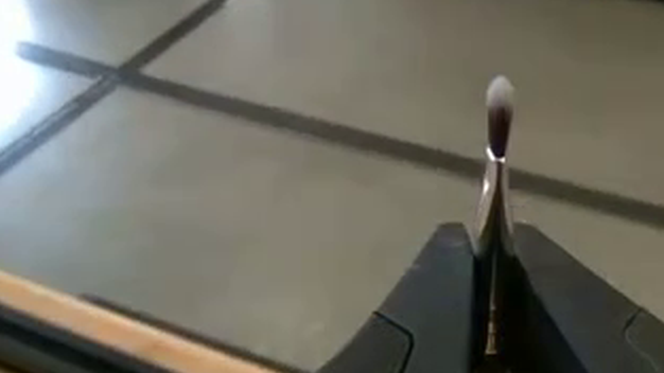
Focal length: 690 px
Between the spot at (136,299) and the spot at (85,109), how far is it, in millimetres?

688

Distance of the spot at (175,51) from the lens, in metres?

2.090

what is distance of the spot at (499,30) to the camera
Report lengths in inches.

81.7

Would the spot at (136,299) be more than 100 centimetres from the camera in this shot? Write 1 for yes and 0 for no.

1

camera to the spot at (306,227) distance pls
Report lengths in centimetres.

153.3

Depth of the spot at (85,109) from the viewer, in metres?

1.903

